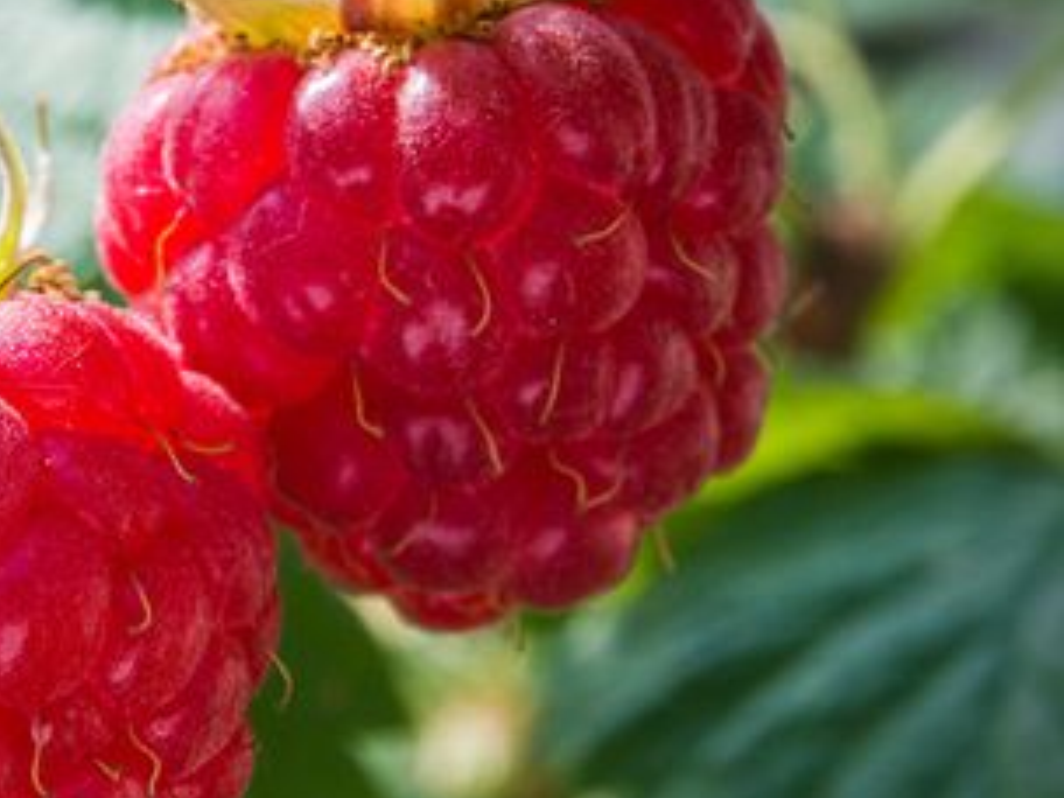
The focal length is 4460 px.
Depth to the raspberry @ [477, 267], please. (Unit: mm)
Estimated at 133 mm.
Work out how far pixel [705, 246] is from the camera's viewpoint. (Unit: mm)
136 mm.
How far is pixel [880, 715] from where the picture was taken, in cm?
20.5 cm, roughly.
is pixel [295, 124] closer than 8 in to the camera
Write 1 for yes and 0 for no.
1
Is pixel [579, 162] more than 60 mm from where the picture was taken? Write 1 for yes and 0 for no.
1
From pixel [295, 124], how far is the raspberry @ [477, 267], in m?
Close to 0.007 m.
